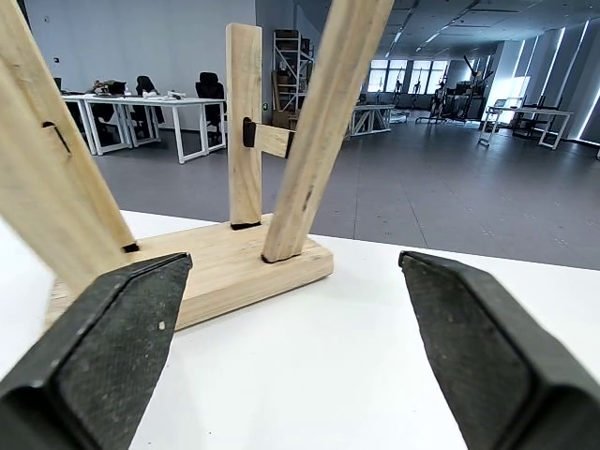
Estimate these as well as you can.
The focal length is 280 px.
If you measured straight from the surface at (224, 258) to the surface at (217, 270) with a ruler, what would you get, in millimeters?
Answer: 22 mm
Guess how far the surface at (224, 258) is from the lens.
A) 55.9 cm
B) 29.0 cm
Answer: B)
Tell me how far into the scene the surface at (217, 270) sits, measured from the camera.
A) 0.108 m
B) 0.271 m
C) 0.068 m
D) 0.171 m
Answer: B)
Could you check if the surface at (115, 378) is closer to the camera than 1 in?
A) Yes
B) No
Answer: B)
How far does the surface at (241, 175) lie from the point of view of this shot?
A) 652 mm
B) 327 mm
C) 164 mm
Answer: B)
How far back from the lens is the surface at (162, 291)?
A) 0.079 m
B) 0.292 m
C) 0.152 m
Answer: A)
